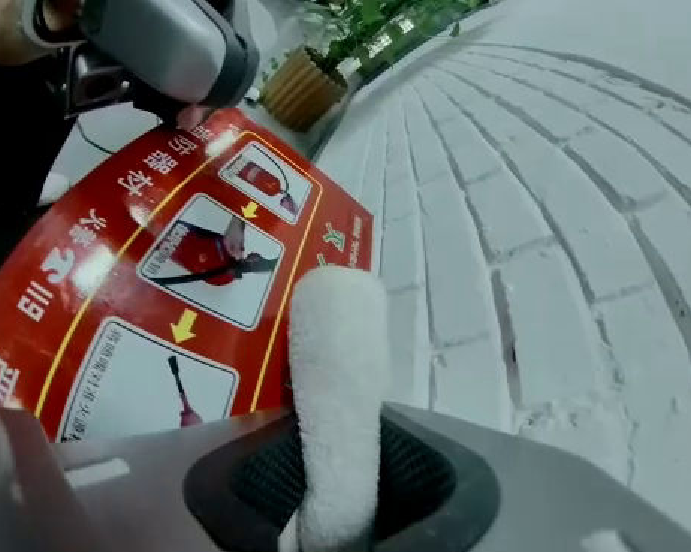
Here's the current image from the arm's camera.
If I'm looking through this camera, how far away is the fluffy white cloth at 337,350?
Roughly 8.3 centimetres from the viewpoint.
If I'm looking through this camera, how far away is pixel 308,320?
Roughly 9.2 centimetres from the viewpoint.
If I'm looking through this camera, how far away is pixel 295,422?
Roughly 7.6 centimetres from the viewpoint.
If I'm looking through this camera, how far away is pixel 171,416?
Roughly 6.4 centimetres from the viewpoint.
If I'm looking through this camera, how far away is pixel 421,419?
Roughly 7.8 centimetres from the viewpoint.
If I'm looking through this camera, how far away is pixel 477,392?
Roughly 13.1 centimetres from the viewpoint.
